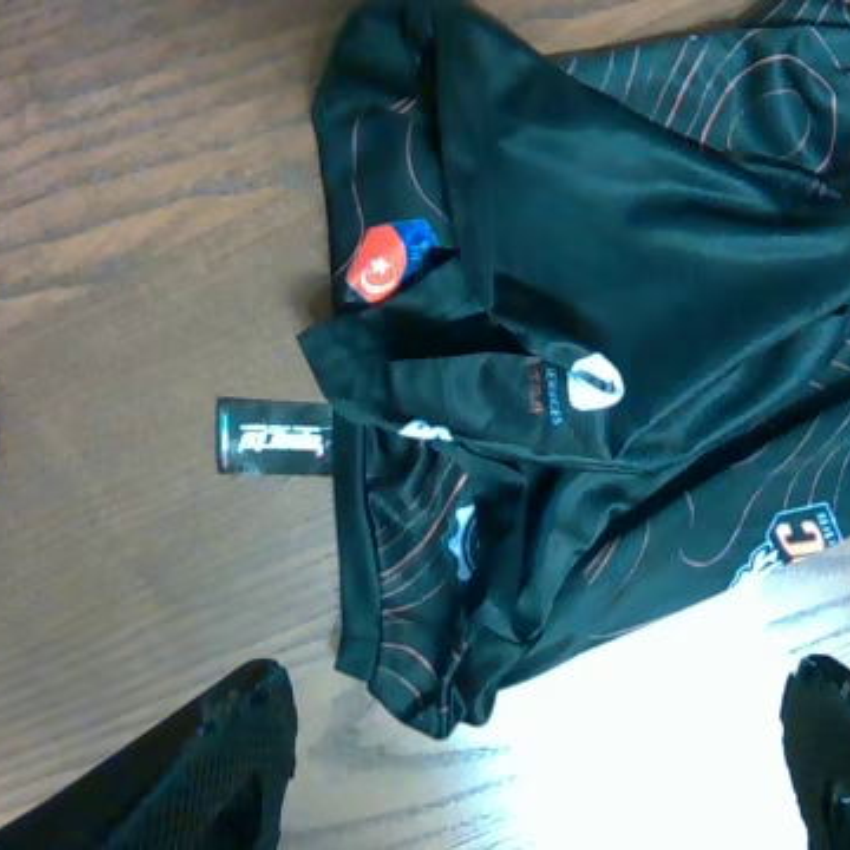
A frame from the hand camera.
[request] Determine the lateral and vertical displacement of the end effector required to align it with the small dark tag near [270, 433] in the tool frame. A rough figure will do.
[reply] 11 cm to the left; 7 cm down.
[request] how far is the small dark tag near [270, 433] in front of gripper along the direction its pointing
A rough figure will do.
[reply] 21 cm.
